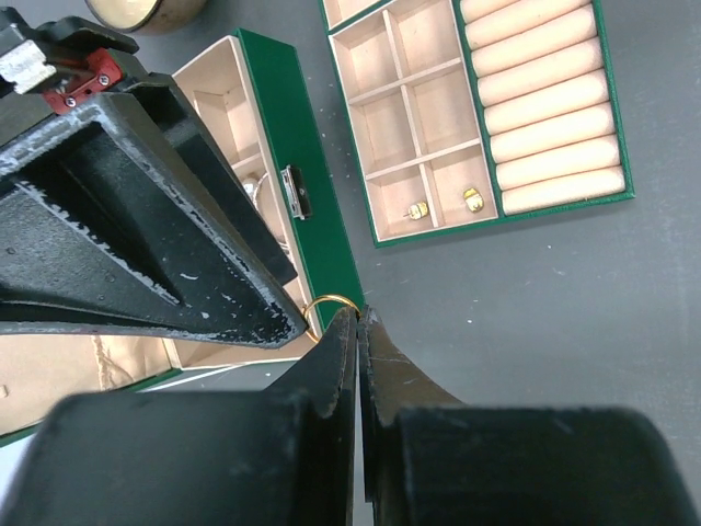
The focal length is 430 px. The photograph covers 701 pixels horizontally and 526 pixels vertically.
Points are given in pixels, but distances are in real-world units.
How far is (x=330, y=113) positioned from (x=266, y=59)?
0.06 meters

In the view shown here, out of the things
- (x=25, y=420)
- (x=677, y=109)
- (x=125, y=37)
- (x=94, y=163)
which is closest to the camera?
(x=94, y=163)

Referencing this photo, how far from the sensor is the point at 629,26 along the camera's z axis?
8.65 inches

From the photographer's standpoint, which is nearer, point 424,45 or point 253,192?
point 424,45

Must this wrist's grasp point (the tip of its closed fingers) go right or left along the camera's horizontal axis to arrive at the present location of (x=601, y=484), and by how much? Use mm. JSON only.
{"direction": "right", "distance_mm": 16}

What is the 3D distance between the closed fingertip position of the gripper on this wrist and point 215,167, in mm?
74

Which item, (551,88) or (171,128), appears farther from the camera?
(551,88)

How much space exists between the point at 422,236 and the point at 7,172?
22.4 centimetres

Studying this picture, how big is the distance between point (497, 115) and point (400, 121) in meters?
0.07

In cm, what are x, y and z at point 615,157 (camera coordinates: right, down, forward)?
(13.3, -5.5, 21.7)

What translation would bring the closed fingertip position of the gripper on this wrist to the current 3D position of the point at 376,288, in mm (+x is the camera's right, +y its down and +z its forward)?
(15, 0, 182)

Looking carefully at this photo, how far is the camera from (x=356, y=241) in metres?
0.33

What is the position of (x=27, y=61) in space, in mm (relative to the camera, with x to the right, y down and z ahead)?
(-66, -40, 85)

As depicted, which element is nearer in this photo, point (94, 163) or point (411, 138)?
point (94, 163)

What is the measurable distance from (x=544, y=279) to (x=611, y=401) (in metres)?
0.08

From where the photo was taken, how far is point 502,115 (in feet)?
0.79

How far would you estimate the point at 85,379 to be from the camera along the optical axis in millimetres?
350

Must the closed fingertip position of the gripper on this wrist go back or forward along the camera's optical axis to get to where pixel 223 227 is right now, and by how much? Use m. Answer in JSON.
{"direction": "back", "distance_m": 0.041}

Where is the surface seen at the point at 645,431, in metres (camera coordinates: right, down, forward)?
(0.022, 0.013, 0.032)

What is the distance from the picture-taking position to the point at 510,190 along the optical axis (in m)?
0.25

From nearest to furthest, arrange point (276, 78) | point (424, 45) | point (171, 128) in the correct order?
point (171, 128) → point (424, 45) → point (276, 78)

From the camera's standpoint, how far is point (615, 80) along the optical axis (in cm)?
22.7

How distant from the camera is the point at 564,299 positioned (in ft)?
0.86

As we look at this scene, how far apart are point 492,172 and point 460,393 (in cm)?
16.0

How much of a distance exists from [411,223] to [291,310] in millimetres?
190

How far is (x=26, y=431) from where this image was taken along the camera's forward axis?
31.7cm

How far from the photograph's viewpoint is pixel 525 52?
229 mm
